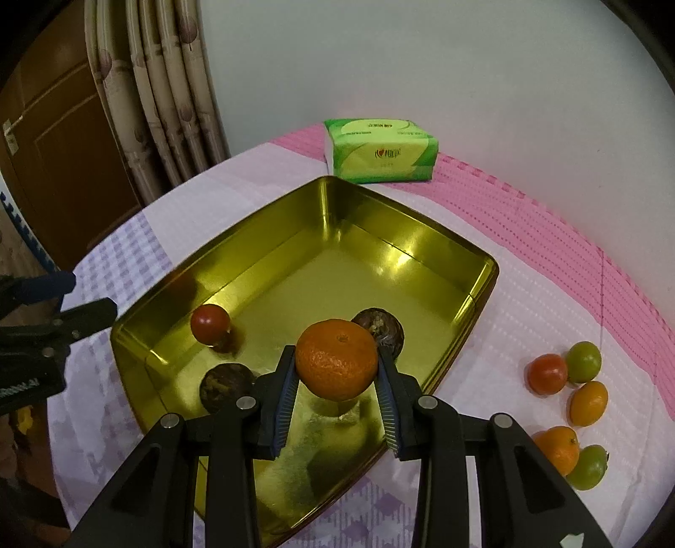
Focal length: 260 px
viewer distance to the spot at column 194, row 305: 19.6 centimetres
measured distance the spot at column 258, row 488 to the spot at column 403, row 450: 11.6 centimetres
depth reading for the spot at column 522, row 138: 24.9 centimetres
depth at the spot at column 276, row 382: 8.8 centimetres
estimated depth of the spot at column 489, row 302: 19.4 centimetres
